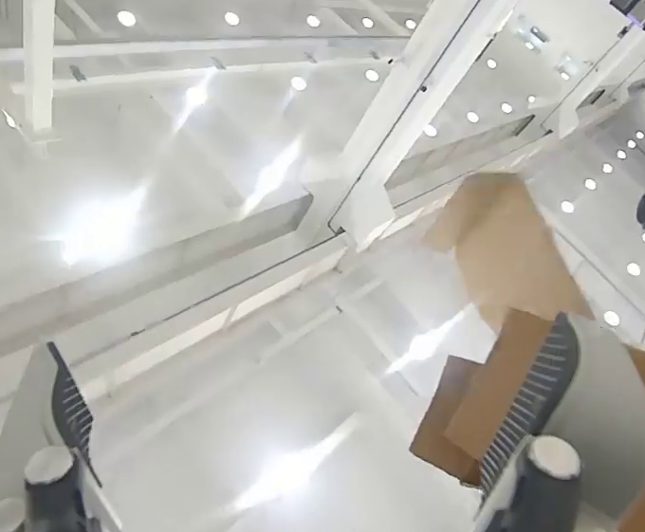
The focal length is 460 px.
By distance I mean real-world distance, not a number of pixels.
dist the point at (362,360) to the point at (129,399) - 243.5 cm.
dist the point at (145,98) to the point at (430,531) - 518.5 cm.
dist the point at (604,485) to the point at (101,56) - 546.8 cm.
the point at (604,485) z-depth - 8.0 cm.
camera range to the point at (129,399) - 421.4 cm.
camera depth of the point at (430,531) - 398.3 cm.
